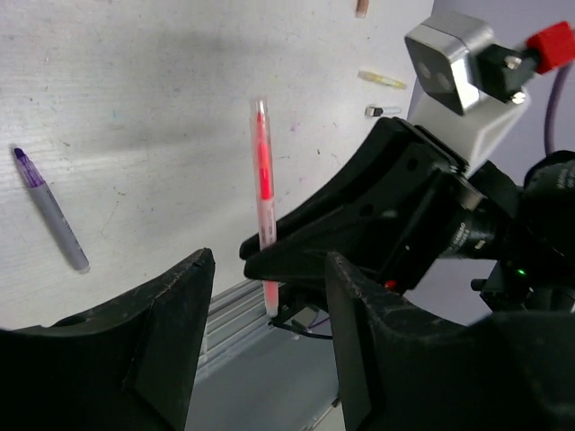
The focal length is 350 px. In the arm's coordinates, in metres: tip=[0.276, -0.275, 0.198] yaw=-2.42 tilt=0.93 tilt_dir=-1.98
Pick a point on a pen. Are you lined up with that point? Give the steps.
Pen: pixel (40, 193)
Going straight down, the gripper lands at: (77, 159)
Gap right in the picture ≈ -0.030 m
Gap up in the picture ≈ -0.014 m
Picture right, in the arm's axes = (cos(yaw), sin(yaw)) = (cos(-2.42), sin(-2.42)) = (-0.751, -0.661)
Picture up, in the arm's axes = (-sin(yaw), cos(yaw)) = (0.661, -0.751)
Move = gap right × picture right + gap up × picture up = -0.030 × (-0.751, -0.661) + (-0.014) × (0.661, -0.751) = (0.013, 0.030) m
Target = tip + move = (0.276, -0.275) + (0.013, 0.030) = (0.289, -0.245) m
Length of the move = √(0.013² + 0.030²) = 0.033 m
Lined up (within 0.02 m)? 0.033 ≥ 0.02, so no
